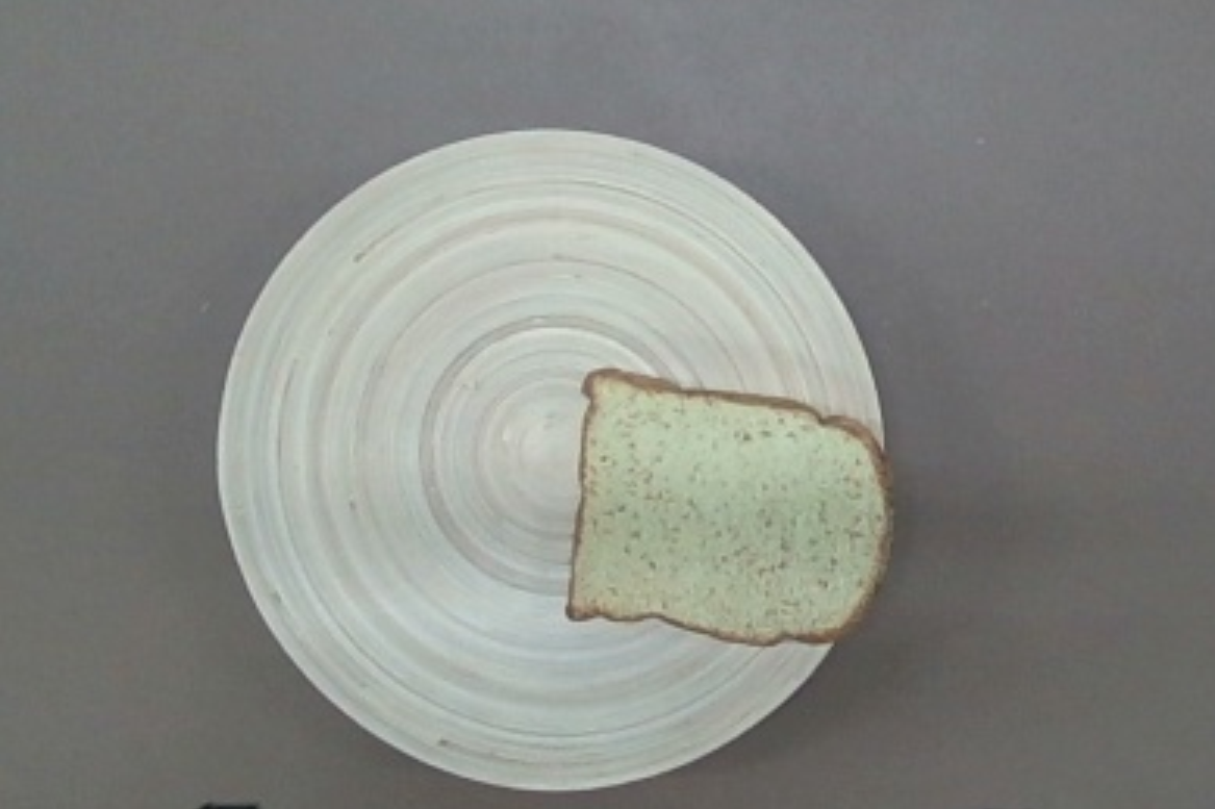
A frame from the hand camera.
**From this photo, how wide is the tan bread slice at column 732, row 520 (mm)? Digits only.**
139

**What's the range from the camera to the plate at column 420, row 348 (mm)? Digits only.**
557

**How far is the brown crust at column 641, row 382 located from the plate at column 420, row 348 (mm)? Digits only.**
104

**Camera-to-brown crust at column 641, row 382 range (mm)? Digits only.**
548

